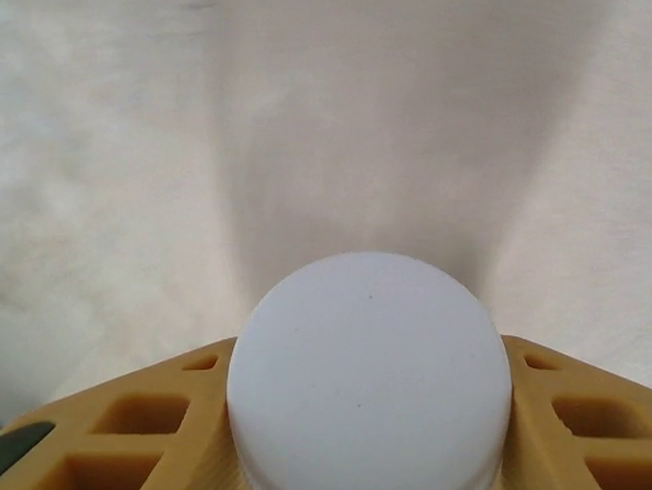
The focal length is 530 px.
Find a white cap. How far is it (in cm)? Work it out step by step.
Position in the image: (371, 385)
Endpoints: (230, 375), (510, 375)
Apparent size = 510 − 230 = 280 px
Actual size ≈ 3.7 cm
Distance from the camera = focal length × actual size / apparent size = 530 × 3.7 / 280 = 7.0 cm
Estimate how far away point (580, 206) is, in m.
0.115
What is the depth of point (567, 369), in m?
0.079
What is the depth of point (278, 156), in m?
0.148
